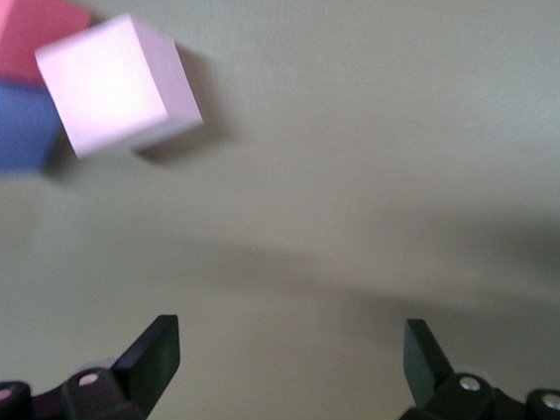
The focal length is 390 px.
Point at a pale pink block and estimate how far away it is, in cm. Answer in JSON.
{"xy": [117, 84], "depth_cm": 22.3}
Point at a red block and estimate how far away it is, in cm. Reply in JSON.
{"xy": [37, 15], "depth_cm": 23.9}
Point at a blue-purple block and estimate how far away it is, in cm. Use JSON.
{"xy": [20, 125], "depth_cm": 25.8}
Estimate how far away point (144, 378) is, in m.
0.12
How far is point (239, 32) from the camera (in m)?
0.27
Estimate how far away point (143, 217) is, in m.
0.29
